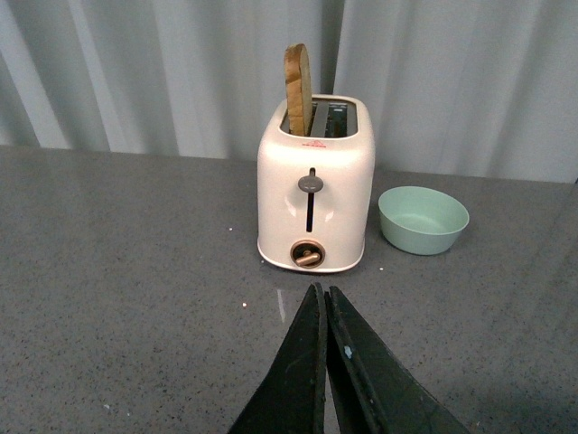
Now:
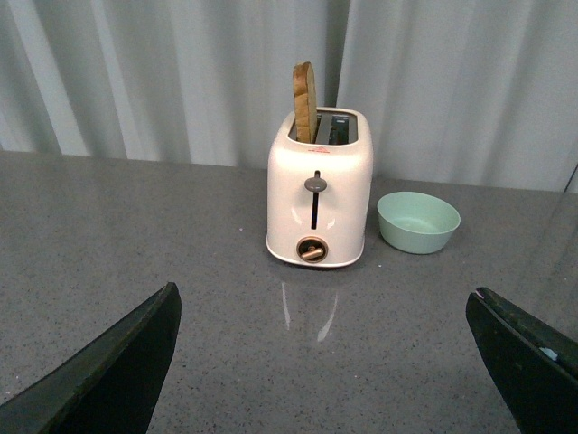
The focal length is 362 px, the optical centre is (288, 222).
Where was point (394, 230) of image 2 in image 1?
[396, 229]
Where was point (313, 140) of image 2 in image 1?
[308, 132]
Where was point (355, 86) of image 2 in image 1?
[353, 71]
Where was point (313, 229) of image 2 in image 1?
[309, 232]
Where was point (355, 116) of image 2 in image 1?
[354, 104]
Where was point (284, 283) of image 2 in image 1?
[276, 290]
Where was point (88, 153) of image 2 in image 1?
[68, 145]
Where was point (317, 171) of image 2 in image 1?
[312, 168]
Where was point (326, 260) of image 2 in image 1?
[323, 265]
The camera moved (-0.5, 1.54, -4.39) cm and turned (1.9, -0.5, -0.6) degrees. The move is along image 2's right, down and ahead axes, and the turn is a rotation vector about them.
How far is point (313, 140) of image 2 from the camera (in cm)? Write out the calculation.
In image 1: (308, 132)
Lens distortion: small
Corrected for the turn = (308, 132) rotated by (-1.9, 0.5, 0.6) degrees = (312, 145)
Parallax in y = 145 - 140 = 5 px, too small to triangulate
Depth ~ 47.8 cm
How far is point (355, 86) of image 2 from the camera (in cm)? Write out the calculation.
In image 1: (353, 71)
Lens distortion: small
Corrected for the turn = (353, 71) rotated by (-1.9, 0.5, 0.6) degrees = (357, 85)
Parallax in x = 357 - 355 = 2 px, too small to triangulate
Depth ~ 63.5 cm
